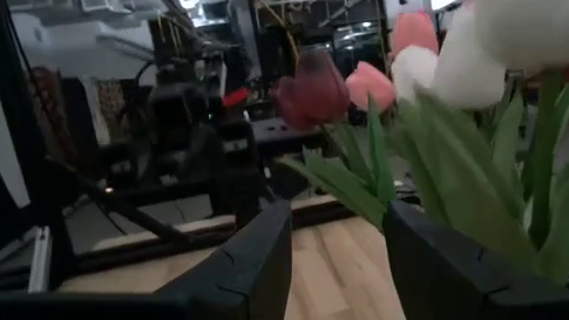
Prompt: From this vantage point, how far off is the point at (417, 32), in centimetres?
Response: 28.3cm

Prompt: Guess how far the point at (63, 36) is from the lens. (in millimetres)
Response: 4968mm

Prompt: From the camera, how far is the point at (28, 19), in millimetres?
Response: 4869mm

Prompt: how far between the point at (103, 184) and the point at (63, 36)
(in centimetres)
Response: 540.8cm

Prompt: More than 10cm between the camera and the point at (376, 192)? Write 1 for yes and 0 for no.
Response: 1

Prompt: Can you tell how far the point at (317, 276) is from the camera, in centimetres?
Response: 59.5cm

